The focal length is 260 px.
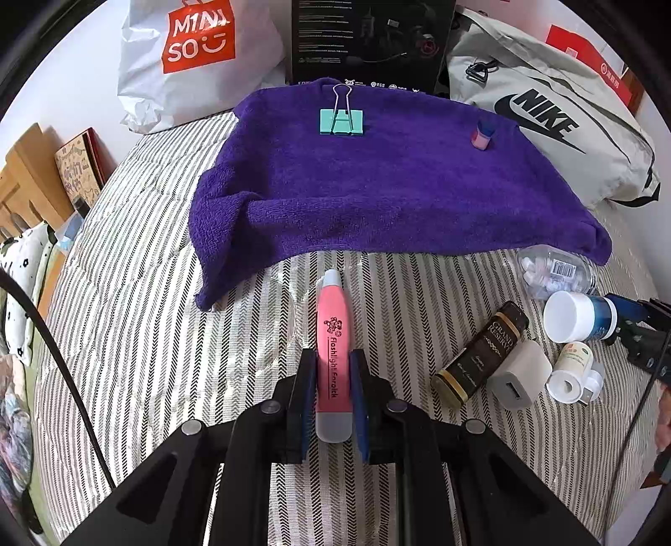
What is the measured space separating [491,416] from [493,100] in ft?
1.25

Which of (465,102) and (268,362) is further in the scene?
(465,102)

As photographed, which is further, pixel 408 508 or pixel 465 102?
pixel 465 102

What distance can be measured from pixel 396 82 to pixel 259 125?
0.754 feet

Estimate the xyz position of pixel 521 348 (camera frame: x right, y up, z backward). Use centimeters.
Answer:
(10.4, -3.1, -11.2)

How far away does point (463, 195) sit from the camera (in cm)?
18.6

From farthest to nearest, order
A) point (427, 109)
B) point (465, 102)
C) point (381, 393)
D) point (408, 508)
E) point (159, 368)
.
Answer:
point (465, 102)
point (427, 109)
point (159, 368)
point (381, 393)
point (408, 508)

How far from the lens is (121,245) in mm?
159

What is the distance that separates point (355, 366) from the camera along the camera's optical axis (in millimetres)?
104

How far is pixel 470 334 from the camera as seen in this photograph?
13.5cm

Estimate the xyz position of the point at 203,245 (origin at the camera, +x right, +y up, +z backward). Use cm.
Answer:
(-6.0, 2.2, -10.8)

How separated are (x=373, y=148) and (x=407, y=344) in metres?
0.17

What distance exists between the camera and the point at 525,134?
0.23 metres

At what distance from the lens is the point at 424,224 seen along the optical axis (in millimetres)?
137

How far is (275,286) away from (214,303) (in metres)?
0.04

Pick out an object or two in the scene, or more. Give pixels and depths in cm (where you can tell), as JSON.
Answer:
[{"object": "white charger", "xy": [518, 378], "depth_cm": 10.0}, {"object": "purple towel", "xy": [377, 189], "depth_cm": 18.1}, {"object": "teal binder clip", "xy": [342, 119], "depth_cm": 20.8}, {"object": "Miniso bag", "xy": [188, 55]}, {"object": "grey Nike bag", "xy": [545, 113]}, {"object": "pink flashlight earpick", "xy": [333, 331], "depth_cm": 12.3}]

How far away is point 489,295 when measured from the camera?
14.8 cm

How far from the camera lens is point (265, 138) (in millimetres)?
194
